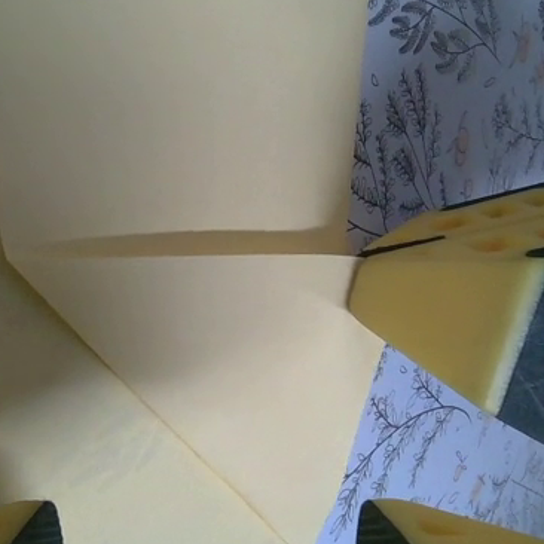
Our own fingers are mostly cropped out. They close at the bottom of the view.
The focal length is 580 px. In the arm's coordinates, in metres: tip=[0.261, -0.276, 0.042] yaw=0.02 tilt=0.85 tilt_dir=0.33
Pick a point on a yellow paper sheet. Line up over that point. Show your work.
Yellow paper sheet: pixel (168, 98)
Spot straight below the gripper: (104, 472)
Error right in the picture ~ 0.017 m
Error up in the picture ~ 0.070 m
Picture right, in the arm's axes = (cos(yaw), sin(yaw)) = (cos(0.02), sin(0.02)) = (1.000, 0.020)
Picture up, in the arm's axes = (-sin(yaw), cos(yaw)) = (-0.020, 1.000)
Move = error right * picture right + error up * picture up = 0.017 * (1.000, 0.020) + 0.070 * (-0.020, 1.000) = (0.016, 0.070) m
Target = tip + move = (0.261, -0.276) + (0.016, 0.070) = (0.277, -0.206) m
Length of the move = sqrt(0.016**2 + 0.070**2) = 0.072 m
Lined up to begin with (within 0.02 m)? 0.072 >= 0.02, so no
